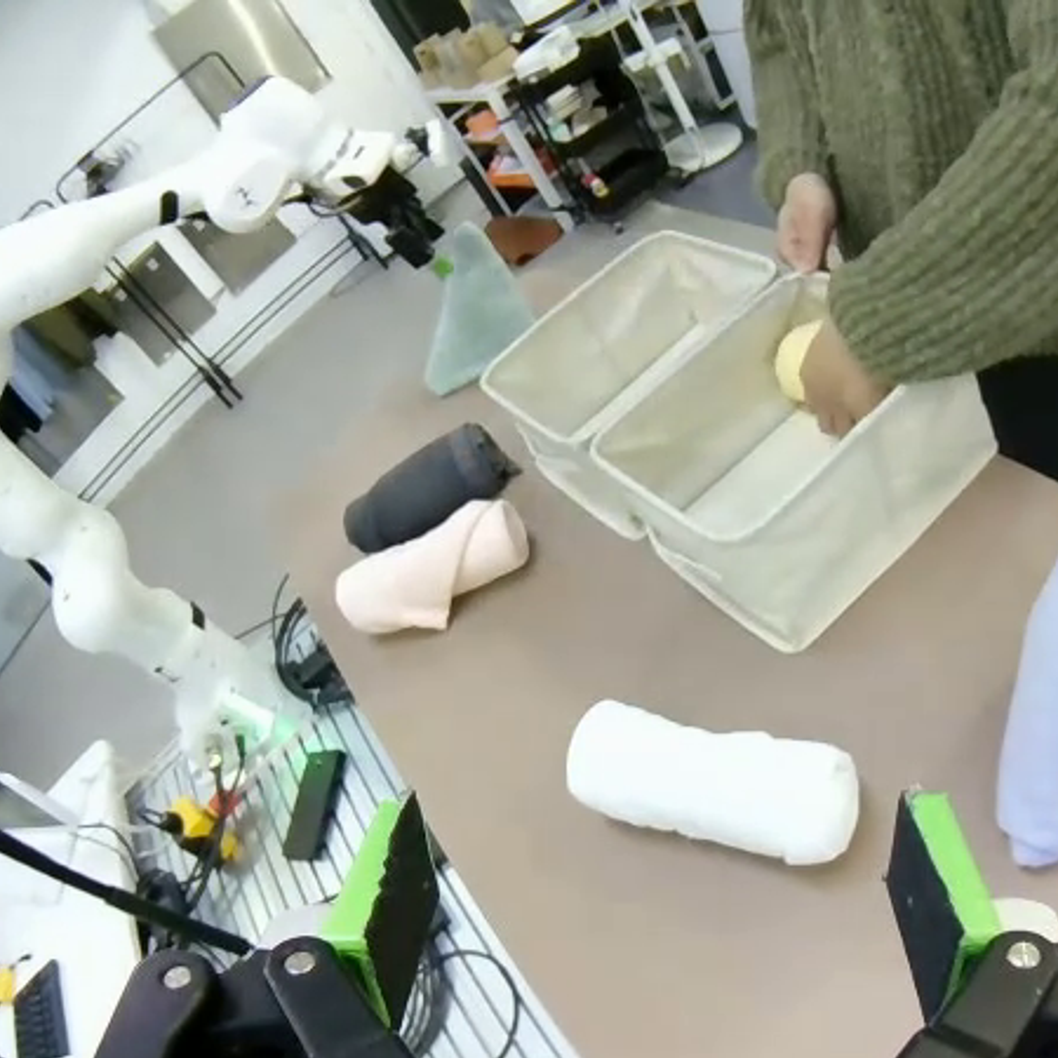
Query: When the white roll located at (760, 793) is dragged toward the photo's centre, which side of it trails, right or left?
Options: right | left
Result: right
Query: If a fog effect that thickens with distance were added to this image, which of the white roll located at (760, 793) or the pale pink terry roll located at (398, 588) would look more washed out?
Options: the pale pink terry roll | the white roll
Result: the pale pink terry roll
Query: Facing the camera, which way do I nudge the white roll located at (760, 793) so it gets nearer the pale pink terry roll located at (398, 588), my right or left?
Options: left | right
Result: right
